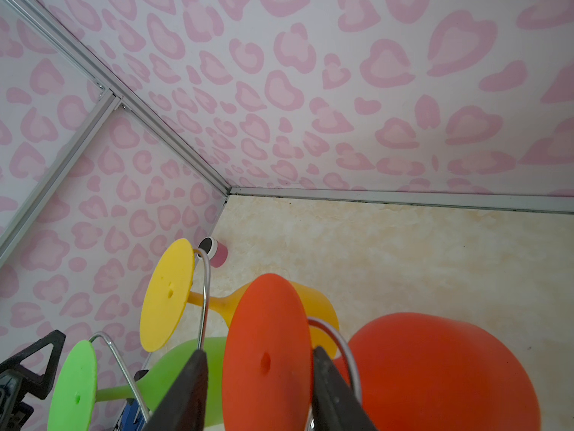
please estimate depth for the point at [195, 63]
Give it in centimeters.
around 43.8 centimeters

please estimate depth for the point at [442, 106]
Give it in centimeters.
around 35.3 centimeters

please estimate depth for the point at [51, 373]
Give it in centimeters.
around 27.2 centimeters

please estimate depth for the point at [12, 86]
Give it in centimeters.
around 43.3 centimeters

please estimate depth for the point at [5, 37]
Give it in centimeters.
around 42.0 centimeters

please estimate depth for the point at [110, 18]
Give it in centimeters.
around 41.7 centimeters

